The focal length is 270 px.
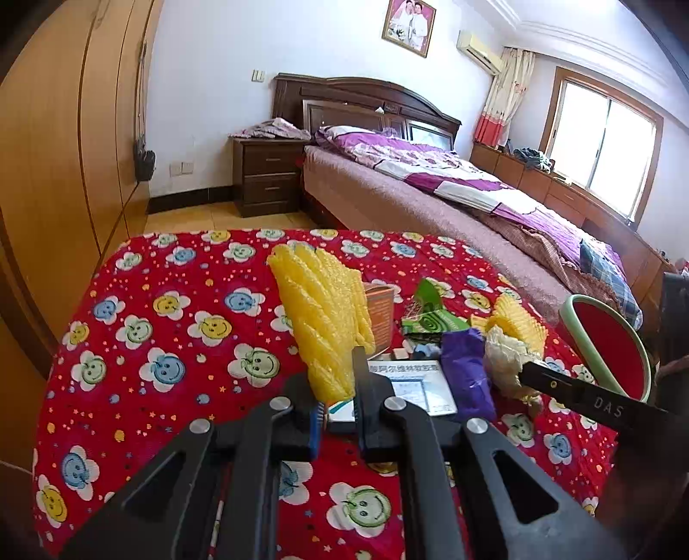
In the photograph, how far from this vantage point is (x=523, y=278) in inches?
25.30

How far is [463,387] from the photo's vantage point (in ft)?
0.541

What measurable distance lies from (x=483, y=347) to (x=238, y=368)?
18.3 centimetres

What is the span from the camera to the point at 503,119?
239.4 cm

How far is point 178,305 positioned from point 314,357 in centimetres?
19.4

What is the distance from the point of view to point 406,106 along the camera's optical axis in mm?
2007

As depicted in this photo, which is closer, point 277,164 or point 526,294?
point 526,294

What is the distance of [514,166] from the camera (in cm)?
242.4

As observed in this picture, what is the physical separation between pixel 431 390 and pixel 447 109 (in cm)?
310.4

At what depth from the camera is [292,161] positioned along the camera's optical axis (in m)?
1.545

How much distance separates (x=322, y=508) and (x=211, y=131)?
6.403ft

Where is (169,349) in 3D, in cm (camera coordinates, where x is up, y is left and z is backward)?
(-5.1, 13.7, -17.5)

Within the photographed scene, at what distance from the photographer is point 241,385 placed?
16.8 cm

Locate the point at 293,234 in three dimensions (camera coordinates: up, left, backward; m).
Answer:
(0.067, 0.065, -0.348)

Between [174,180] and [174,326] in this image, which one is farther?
[174,180]

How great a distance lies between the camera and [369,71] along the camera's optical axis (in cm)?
166.3

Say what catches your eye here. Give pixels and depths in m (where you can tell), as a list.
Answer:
- nightstand (267, 177): 1.523 m
- bed (452, 194): 1.012 m
- red flowered tablecloth (172, 328): 0.192 m
- yellow foam fruit net (323, 310)

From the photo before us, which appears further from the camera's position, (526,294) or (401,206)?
(401,206)
